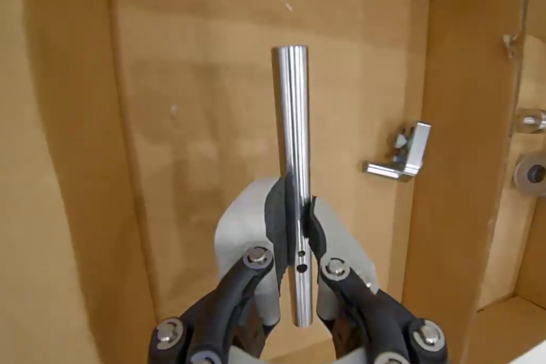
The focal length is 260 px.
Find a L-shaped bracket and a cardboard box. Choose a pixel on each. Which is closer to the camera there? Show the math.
L-shaped bracket: at (399, 160), depth ≈ 18.5 cm
Cardboard box: at (70, 183), depth ≈ 7.4 cm
Compare the depths: 7.4 < 18.5
Closer to the camera: cardboard box
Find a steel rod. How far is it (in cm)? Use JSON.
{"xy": [293, 118], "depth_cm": 10.5}
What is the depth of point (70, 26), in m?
0.077
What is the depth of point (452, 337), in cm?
20.0
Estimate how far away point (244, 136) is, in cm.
14.7
